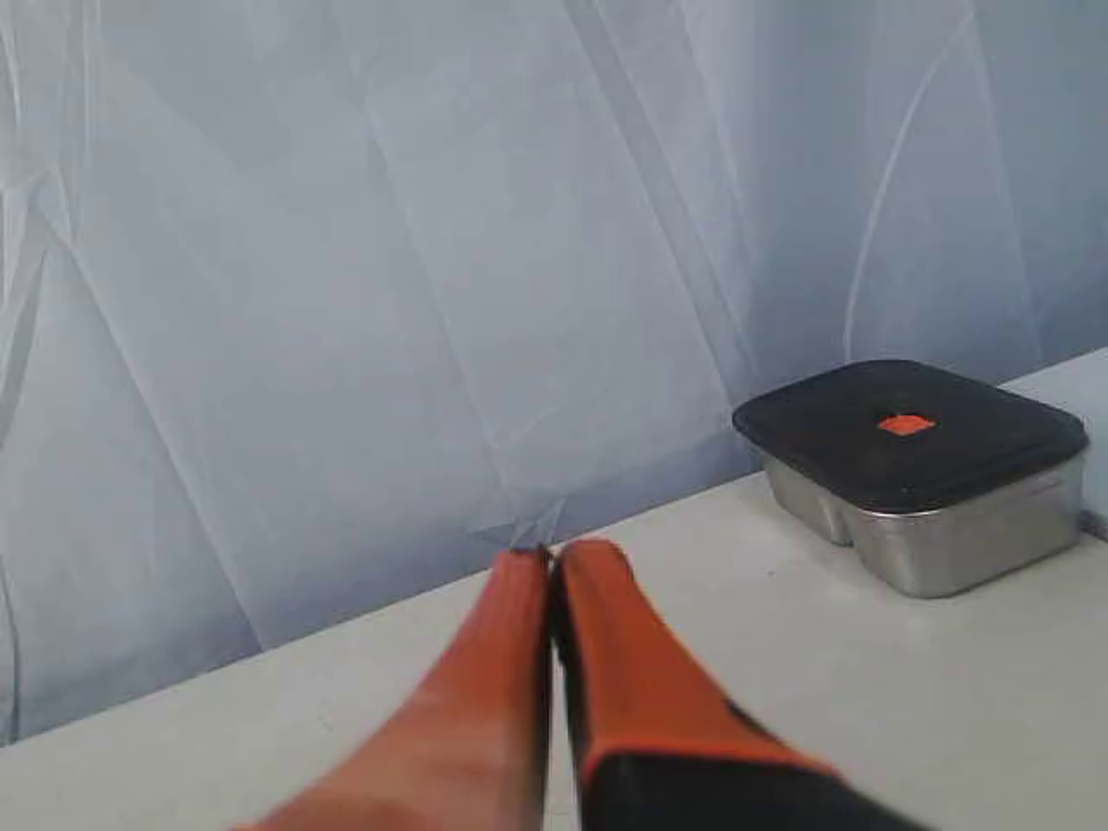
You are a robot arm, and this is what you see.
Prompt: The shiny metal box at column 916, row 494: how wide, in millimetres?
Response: 238 mm

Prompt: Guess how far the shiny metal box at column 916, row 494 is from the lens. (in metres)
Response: 0.465 m

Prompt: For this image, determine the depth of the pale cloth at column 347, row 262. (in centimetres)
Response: 67.9 cm

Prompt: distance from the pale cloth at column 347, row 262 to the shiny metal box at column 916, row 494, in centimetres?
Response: 44.7 cm

